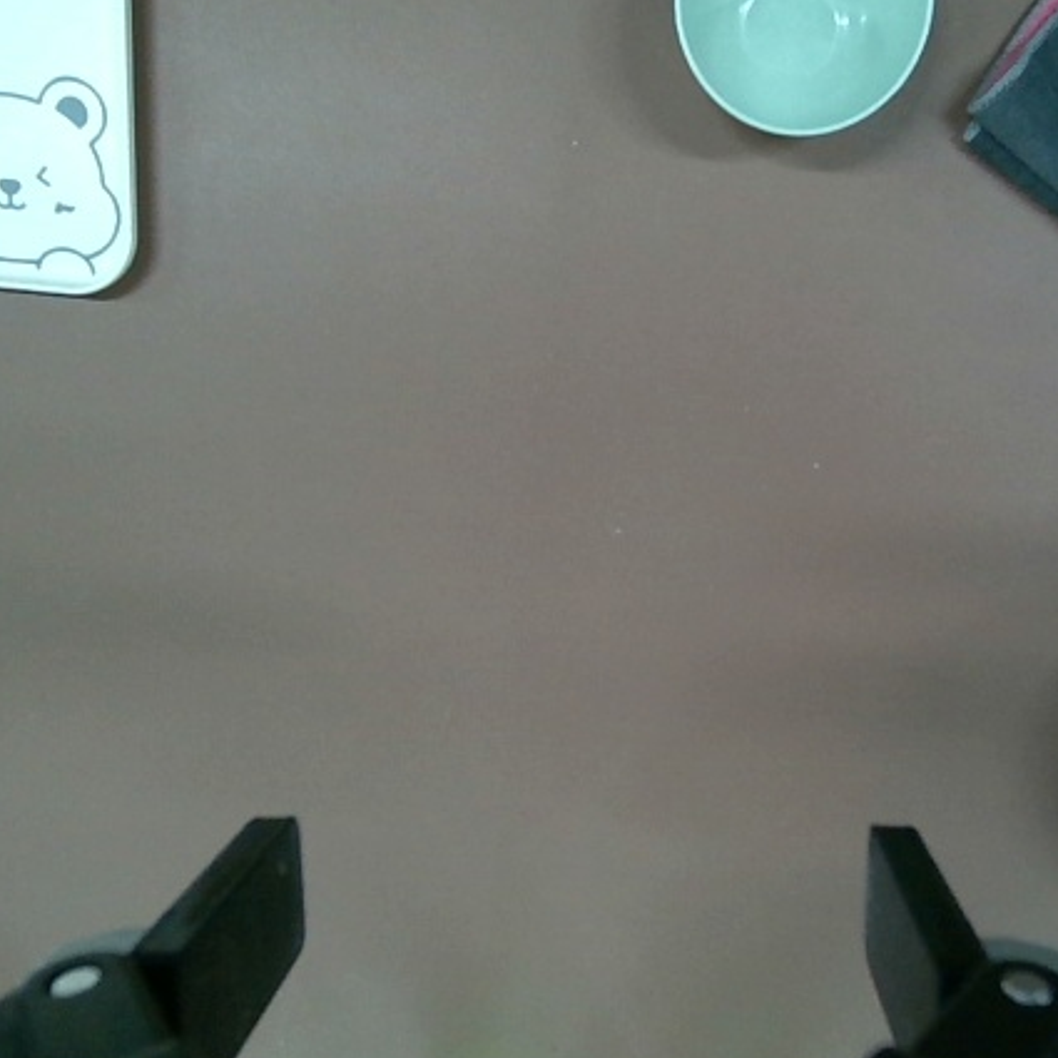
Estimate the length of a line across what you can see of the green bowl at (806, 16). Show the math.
Physical size ≈ 12.1 cm
Endpoints: (675, 16), (932, 16)
Apparent size = 932 - 675 = 257 px
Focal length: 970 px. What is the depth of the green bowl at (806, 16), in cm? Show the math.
Depth = focal length · physical size / apparent size = 970 · 12.1 / 257 = 45.7 cm
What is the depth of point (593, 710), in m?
0.58
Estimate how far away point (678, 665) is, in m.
0.57
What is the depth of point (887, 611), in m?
0.56
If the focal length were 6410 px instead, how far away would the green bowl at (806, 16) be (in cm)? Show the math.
Depth = focal length · physical size / apparent size = 6410 · 12.1 / 257 = 301.8 cm
